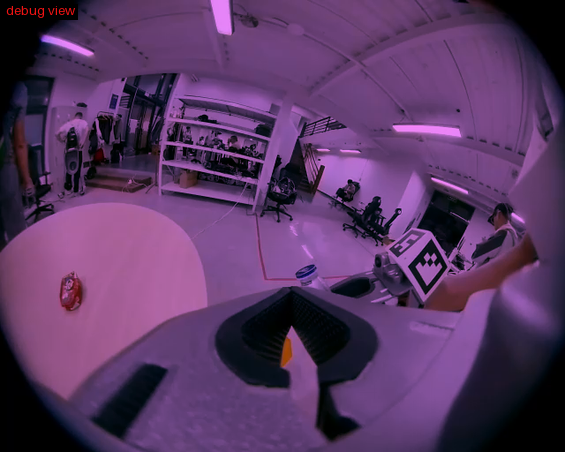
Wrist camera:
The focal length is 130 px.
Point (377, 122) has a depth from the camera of 7.3 feet.
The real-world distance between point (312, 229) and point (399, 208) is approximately 7.6 feet.
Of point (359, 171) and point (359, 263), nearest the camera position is point (359, 263).
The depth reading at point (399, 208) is 9.0 feet.
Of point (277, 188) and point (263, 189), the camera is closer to point (277, 188).
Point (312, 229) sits 8.7 feet from the camera.
